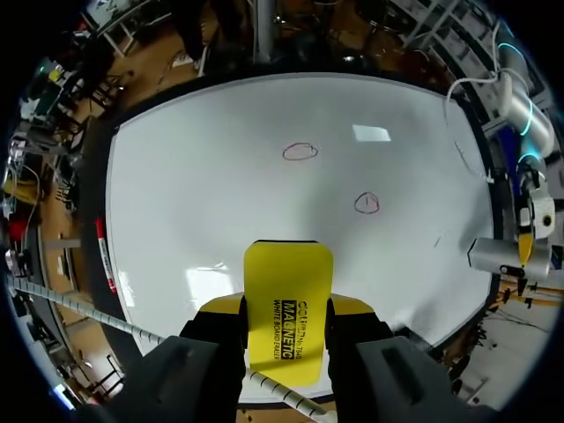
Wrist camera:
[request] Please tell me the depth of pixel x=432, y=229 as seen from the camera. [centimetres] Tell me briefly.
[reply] Its depth is about 25.0 cm.
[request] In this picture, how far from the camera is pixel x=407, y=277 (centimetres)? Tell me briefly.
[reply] The depth is 24.2 cm.
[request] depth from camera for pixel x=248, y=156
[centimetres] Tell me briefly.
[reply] It's 24.5 cm away.
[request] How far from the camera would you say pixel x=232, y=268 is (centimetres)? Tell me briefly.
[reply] 23.4 cm or so.
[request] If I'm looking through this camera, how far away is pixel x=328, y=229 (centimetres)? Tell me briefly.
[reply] It's about 24.2 cm away.
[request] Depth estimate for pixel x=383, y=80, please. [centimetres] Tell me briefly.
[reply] About 26.7 cm from the camera.
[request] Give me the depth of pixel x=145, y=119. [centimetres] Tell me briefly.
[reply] Close to 24.4 cm.
